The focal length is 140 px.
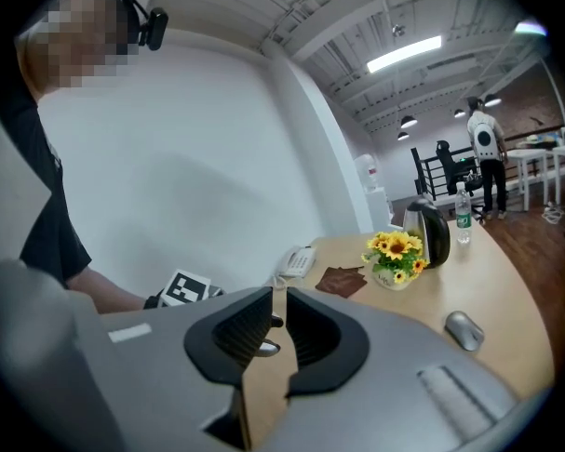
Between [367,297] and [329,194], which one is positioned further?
[329,194]

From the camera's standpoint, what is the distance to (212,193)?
24.11 inches

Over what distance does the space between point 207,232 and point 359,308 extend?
63.5 cm

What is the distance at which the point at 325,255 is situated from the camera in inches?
30.06

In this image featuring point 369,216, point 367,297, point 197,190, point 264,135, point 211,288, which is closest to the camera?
point 211,288

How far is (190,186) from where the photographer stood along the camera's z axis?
0.55 metres

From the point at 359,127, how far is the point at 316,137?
4.33 meters

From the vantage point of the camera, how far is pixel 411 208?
14.26 inches

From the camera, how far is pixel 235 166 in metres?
0.70

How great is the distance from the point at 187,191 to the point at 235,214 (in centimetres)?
25.2

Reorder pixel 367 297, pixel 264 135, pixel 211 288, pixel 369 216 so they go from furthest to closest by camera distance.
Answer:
pixel 369 216
pixel 264 135
pixel 367 297
pixel 211 288

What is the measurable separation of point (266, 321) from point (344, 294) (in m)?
0.43

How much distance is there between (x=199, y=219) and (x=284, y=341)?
1.838ft

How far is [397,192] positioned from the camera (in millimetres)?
3989

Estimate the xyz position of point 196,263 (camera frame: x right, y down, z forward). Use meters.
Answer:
(-0.362, 0.162, 0.534)

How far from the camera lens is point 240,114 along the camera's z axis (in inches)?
29.80

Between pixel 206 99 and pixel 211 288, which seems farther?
pixel 206 99

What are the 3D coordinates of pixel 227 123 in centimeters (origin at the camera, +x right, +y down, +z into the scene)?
(-32.8, -61.4, 69.1)

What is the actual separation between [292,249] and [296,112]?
1182 millimetres

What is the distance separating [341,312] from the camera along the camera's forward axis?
68 mm

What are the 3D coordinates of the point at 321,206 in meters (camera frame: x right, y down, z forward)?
(0.348, -0.177, 1.217)

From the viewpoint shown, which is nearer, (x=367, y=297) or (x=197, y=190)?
(x=367, y=297)

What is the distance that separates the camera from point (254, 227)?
746 mm
